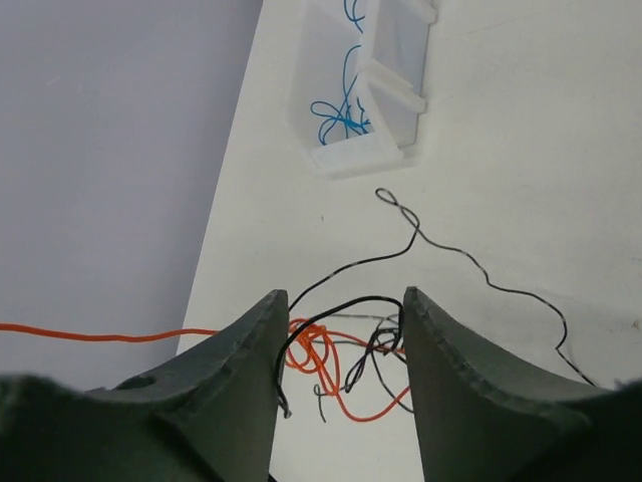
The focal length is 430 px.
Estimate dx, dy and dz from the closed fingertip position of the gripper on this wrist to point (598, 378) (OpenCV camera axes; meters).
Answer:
(0.150, 0.059, 0.086)

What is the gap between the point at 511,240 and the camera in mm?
295

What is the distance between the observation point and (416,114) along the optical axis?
387 mm

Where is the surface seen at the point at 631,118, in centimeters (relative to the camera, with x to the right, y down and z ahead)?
(19.0, -7.5, 25.1)

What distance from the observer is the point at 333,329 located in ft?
1.363

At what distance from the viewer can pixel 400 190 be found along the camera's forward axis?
15.24 inches

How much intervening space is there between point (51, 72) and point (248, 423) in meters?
0.683

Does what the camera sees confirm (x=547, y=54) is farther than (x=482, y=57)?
No

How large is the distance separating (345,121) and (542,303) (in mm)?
279

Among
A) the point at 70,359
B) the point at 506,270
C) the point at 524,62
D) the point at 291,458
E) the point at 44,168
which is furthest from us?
the point at 70,359

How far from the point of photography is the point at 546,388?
63 mm

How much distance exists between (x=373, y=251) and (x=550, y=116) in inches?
7.12

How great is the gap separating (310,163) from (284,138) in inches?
5.86

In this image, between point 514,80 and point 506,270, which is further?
point 514,80

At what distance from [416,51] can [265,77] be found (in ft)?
1.054

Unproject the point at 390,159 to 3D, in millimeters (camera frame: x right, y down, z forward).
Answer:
(60, -70, 369)

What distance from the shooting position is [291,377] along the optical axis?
1.477 ft

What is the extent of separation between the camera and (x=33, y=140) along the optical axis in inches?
24.00

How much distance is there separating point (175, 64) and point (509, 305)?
2.100 ft

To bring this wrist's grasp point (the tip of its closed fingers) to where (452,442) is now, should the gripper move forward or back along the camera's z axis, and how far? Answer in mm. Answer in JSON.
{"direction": "back", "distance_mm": 69}

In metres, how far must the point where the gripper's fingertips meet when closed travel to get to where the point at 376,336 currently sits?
0.235

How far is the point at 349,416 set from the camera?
0.376 metres

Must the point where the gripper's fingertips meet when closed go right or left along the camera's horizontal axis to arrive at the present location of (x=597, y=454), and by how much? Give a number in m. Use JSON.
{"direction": "right", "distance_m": 0.017}

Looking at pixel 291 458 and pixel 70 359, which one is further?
pixel 70 359

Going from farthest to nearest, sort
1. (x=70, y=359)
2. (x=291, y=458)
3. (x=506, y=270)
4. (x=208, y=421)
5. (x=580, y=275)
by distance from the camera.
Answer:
(x=70, y=359) → (x=291, y=458) → (x=506, y=270) → (x=580, y=275) → (x=208, y=421)

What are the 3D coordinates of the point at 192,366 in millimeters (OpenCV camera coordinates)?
(-24, 24, 83)

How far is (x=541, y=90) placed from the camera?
0.302m
